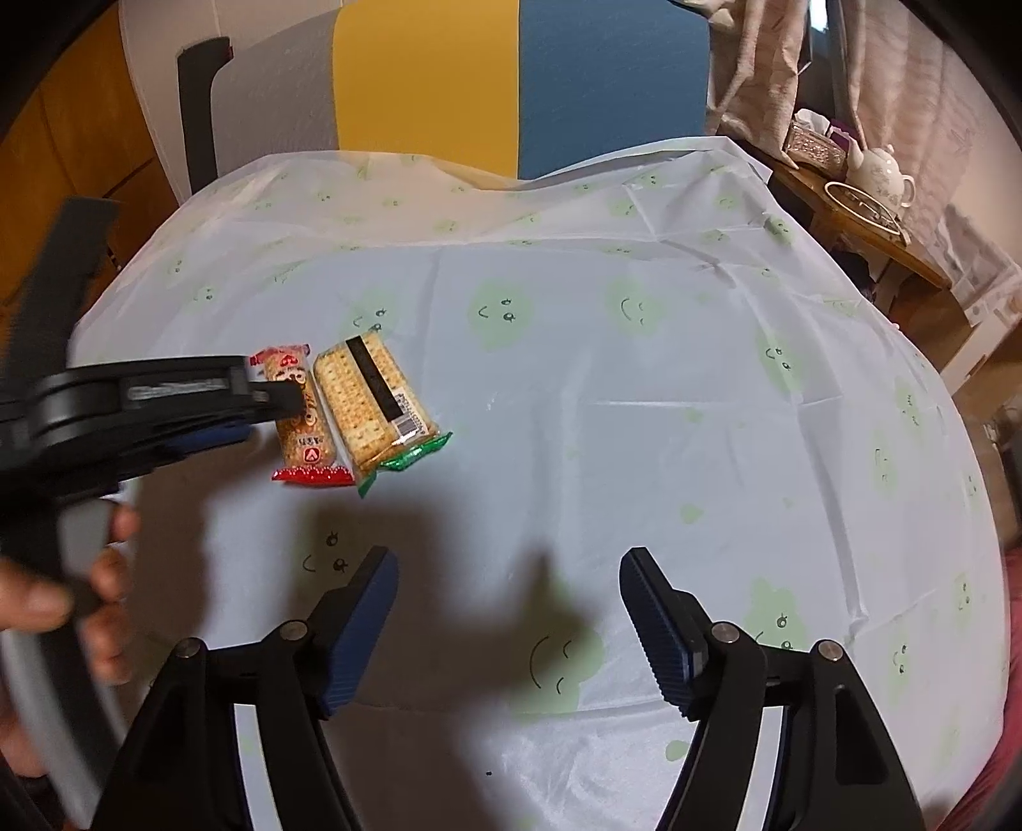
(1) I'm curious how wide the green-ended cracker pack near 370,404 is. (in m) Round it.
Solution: Probably around 0.05 m.
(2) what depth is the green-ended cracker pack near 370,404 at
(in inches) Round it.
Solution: It's 8 in away.
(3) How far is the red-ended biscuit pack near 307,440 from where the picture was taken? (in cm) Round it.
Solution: 19 cm or so.
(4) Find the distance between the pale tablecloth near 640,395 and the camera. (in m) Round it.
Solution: Maybe 0.23 m.
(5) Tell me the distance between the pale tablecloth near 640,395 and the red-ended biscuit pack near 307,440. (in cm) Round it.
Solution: My estimate is 20 cm.
